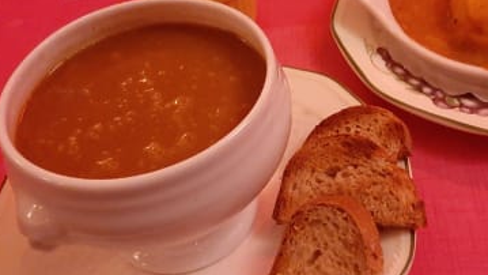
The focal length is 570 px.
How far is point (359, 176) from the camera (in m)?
0.31
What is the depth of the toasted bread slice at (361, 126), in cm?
33.5
